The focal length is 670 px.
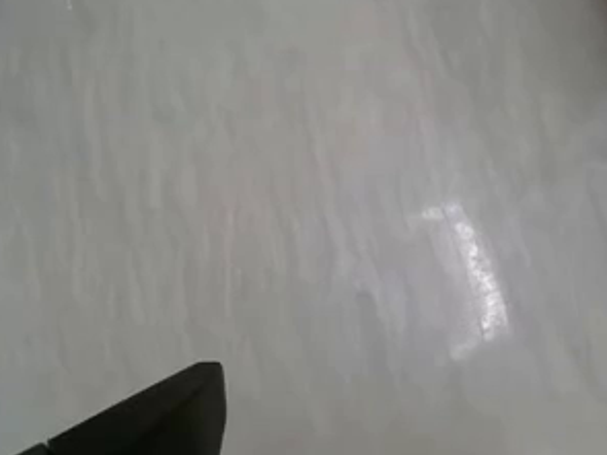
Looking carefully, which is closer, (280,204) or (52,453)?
(52,453)

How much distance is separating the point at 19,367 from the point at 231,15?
6.48 inches

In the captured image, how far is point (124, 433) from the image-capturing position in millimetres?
78

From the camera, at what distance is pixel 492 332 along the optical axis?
24.4 centimetres

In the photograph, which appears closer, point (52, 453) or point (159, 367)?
point (52, 453)

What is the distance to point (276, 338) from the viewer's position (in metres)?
0.252

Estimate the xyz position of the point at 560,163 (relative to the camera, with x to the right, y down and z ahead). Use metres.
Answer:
(0.103, -0.026, 0.260)

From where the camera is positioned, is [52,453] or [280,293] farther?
[280,293]

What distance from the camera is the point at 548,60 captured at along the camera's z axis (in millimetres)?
272

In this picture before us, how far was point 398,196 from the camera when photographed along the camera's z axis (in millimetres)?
263

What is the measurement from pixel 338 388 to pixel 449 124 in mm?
114

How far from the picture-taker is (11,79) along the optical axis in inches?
11.54

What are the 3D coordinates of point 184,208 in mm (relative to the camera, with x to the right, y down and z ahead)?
(-46, -7, 270)

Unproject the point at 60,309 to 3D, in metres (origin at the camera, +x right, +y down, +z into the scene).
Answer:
(-0.092, 0.032, 0.264)

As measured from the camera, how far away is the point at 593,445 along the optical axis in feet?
0.748

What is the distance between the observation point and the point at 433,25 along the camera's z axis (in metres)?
0.282

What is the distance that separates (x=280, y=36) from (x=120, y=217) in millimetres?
99

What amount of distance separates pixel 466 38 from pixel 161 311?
0.166 m

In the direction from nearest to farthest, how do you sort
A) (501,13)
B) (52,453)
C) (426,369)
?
(52,453)
(426,369)
(501,13)

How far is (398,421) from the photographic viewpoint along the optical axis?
9.40 inches

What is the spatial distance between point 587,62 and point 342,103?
0.103m

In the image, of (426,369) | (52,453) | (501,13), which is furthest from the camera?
(501,13)

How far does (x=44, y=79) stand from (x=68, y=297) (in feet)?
0.306
